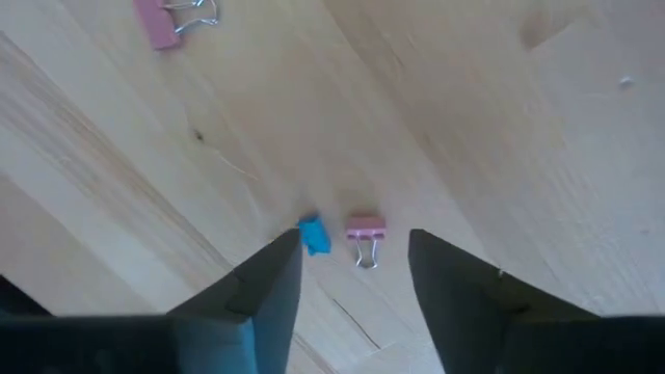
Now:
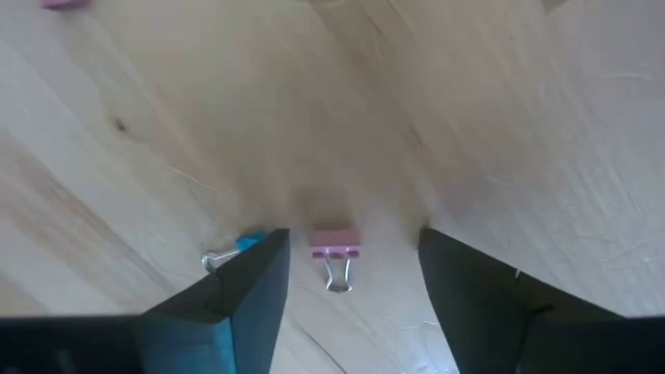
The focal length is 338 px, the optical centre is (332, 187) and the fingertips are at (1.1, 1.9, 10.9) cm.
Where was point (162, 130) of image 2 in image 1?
[230, 138]
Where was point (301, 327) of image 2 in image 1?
[334, 299]
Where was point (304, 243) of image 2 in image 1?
[341, 228]
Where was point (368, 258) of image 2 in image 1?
[391, 240]
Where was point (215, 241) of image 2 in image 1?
[269, 228]
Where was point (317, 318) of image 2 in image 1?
[348, 290]
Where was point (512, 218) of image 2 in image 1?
[505, 206]
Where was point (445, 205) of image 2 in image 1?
[451, 193]
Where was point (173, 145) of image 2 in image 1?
[237, 150]
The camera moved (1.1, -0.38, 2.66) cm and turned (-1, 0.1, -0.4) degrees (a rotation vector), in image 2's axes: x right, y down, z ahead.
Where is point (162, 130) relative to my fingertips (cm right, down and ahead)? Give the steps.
Match in image 1: (230, 138)
Lens distortion: small
Corrected for the turn = (230, 138) rotated by (1, -0.1, 0.4) degrees = (229, 131)
Parallax in x = 229 - 162 = 67 px
Pixels from centre = 229 - 332 = -103 px
Depth = (focal length * move right - pixels from centre * move ahead) / parallax = (338 * 1.1 - (-103) * 2.66) / 67 = (371.8 - (-273.98)) / 67 = 645.78 / 67 = 9.6 cm
Right of the camera = (x - centre x) * depth / focal length = (162 - 332) * 9.6 / 338 = -4.8 cm
Down from the camera = (y - centre y) * depth / focal length = (130 - 187) * 9.6 / 338 = -1.6 cm
Offset = (right, down, depth) - fingertips = (-4.8, -1.6, 9.6) - (1.1, 1.9, 10.9) = (-5.9, -3.5, -1.3) cm
Between the fingers? no
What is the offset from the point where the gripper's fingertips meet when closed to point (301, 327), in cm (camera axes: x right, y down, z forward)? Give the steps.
Match in image 1: (334, 299)
Lens distortion: small
Corrected for the turn = (334, 299) rotated by (1, -0.1, 0.4) degrees = (333, 292)
Parallax in y = 292 - 327 = -35 px
Pixels from centre = 292 - 187 = 105 px
Depth = (focal length * move down - pixels from centre * move ahead) / parallax = (338 * (-0.38) - 105 * 2.66) / (-35) = (-128.44 - 279.3) / (-35) = -407.74 / (-35) = 11.6 cm
Right of the camera = (x - centre x) * depth / focal length = (301 - 332) * 11.6 / 338 = -1.1 cm
Down from the camera = (y - centre y) * depth / focal length = (327 - 187) * 11.6 / 338 = 4.8 cm
Offset = (right, down, depth) - fingertips = (-1.1, 4.8, 11.6) - (1.1, 1.9, 10.9) = (-2.2, 2.9, 0.7) cm
Between the fingers? no
